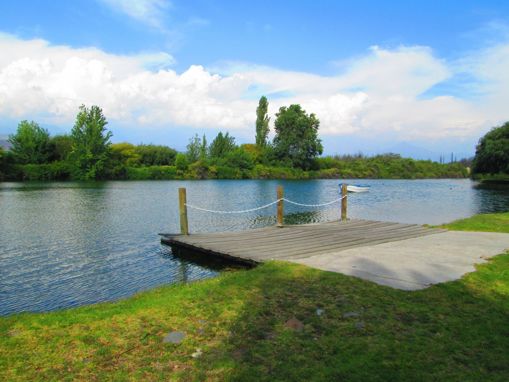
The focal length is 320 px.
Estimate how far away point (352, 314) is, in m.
4.32
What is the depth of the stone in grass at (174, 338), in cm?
378.9
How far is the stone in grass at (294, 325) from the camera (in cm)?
404.7
